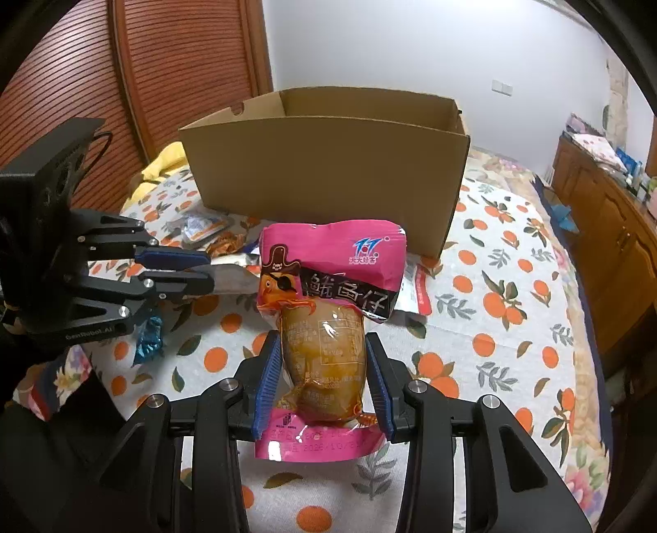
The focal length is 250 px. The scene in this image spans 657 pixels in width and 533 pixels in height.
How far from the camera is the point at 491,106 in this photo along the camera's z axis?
51.29 inches

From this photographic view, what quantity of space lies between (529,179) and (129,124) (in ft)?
5.867

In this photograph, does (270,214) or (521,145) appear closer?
(270,214)

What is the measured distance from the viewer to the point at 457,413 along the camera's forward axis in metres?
0.064

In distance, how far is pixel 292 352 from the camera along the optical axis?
99 millimetres

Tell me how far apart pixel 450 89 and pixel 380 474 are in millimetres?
2183

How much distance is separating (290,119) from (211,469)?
22.0cm

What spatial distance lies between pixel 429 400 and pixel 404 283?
130 millimetres

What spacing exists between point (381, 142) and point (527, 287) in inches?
7.74

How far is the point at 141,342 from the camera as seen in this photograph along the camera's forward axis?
166 millimetres

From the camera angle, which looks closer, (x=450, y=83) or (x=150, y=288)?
(x=150, y=288)

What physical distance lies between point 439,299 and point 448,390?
3.14 inches

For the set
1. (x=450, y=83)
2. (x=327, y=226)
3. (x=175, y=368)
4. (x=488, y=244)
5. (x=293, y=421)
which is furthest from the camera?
(x=450, y=83)

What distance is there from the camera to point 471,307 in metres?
0.186

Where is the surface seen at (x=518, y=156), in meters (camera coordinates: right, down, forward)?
(1.641, -0.961, 1.461)

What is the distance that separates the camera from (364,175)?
194 millimetres

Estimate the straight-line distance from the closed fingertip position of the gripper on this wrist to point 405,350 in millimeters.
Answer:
74

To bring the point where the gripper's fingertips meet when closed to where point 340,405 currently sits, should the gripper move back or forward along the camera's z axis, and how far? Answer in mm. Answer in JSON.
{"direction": "back", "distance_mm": 41}

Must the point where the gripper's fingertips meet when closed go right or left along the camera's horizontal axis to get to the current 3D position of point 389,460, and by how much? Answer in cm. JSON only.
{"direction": "right", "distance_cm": 4.0}

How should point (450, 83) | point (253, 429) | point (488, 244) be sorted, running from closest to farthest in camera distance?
point (253, 429)
point (488, 244)
point (450, 83)

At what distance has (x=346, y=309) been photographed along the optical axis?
0.348 ft

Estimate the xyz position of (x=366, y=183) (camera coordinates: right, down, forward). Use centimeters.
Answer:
(3.7, -7.3, 19.9)

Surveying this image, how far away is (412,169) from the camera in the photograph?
0.172 metres

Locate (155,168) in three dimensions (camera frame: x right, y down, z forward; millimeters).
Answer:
(-501, -312, 595)

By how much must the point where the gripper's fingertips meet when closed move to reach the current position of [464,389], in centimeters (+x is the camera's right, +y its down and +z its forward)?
(9.8, 4.5, 1.2)

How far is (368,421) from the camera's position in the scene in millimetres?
94

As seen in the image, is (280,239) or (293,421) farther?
(280,239)
